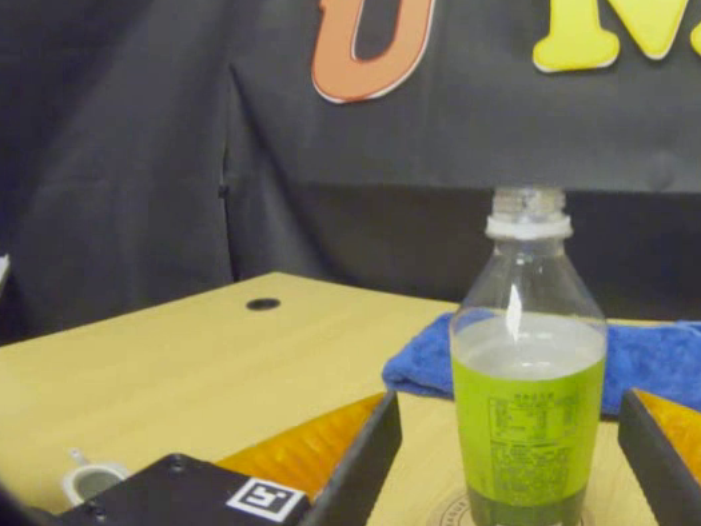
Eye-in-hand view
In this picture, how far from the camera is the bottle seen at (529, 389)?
The bottle seen at (529, 389) sits about 5.2in away.
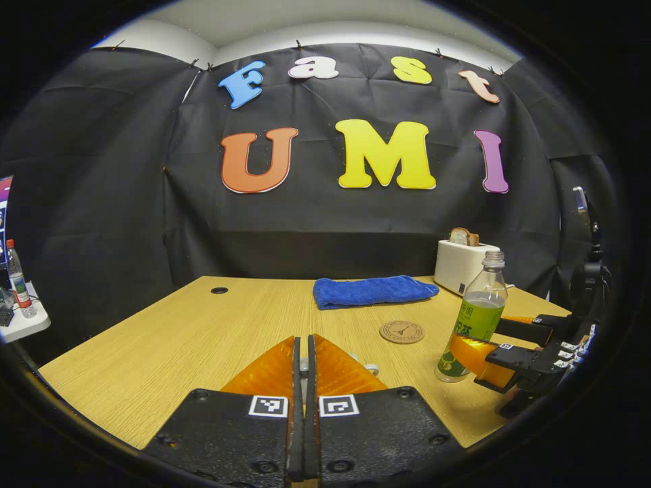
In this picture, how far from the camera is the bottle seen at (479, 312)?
The bottle seen at (479, 312) sits about 7.1in away.
